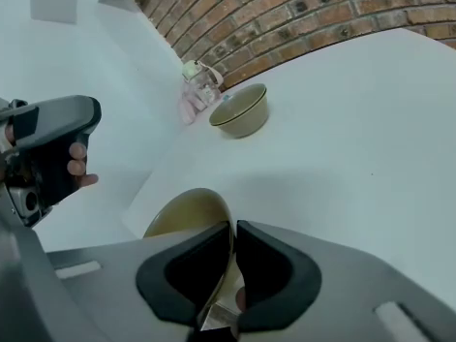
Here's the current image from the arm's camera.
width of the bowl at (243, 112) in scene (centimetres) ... 8.5
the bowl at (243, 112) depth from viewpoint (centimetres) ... 20.8
